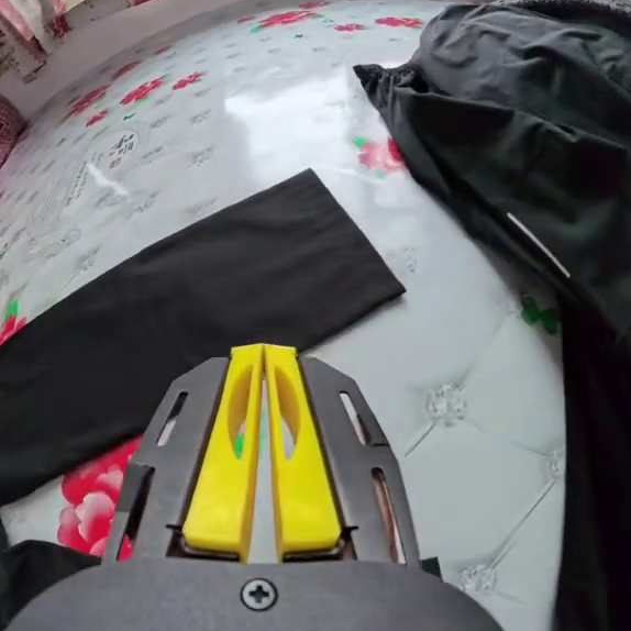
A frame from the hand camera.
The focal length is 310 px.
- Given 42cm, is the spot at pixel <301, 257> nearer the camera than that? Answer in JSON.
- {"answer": true}
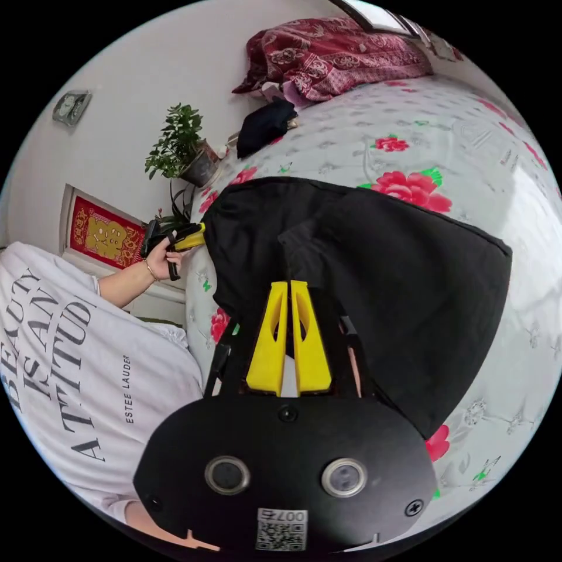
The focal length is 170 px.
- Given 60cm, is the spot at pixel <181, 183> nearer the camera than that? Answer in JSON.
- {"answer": false}
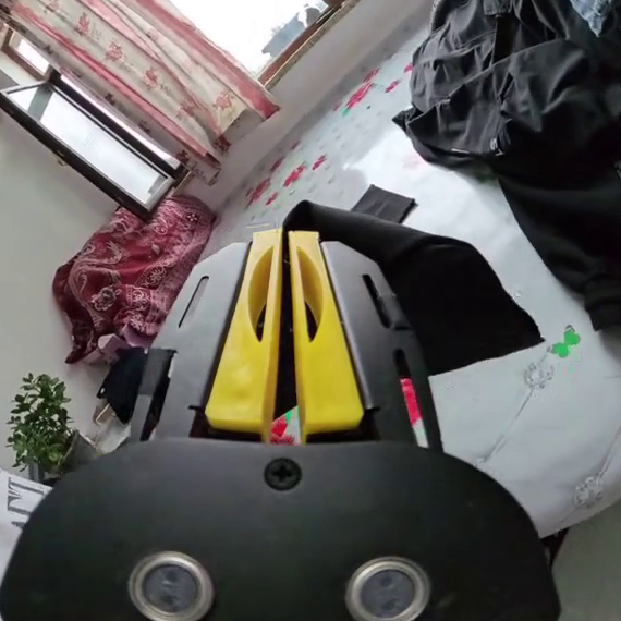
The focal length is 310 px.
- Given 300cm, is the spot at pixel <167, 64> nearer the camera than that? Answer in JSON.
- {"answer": true}
